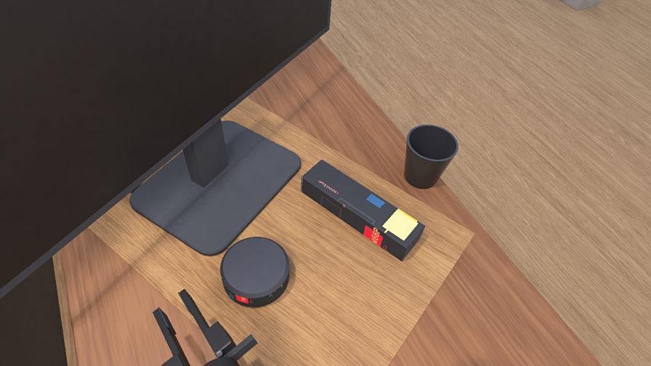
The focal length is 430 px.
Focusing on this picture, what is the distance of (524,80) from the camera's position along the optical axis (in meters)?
1.928

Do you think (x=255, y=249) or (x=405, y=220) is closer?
(x=255, y=249)

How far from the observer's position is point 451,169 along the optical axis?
5.104 ft

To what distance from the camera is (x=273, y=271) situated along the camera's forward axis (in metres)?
0.527

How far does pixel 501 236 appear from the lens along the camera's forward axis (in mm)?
1384

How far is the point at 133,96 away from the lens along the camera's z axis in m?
0.427

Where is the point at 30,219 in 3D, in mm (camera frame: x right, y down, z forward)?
(-266, 33, 390)

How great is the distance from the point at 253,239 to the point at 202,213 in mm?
99

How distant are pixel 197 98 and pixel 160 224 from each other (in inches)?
7.45

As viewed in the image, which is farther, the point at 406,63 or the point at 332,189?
the point at 406,63

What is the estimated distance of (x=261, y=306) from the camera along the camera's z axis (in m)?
0.534

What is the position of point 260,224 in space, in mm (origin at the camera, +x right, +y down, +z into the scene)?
(-92, 58, 611)

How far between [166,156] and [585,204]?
1467 millimetres

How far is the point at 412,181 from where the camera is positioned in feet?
2.188

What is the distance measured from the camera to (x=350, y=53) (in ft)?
6.489

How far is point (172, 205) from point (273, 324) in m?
0.226

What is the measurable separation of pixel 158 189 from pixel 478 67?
172.1 cm

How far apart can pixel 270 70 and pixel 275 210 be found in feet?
0.664

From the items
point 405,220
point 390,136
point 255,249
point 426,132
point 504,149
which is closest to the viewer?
point 255,249

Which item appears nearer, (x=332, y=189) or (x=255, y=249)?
(x=255, y=249)

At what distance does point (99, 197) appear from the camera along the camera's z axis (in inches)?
17.72

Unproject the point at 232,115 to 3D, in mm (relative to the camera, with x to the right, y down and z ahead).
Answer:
(-162, -117, 750)

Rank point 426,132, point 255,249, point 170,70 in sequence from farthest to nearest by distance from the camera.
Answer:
point 426,132
point 255,249
point 170,70
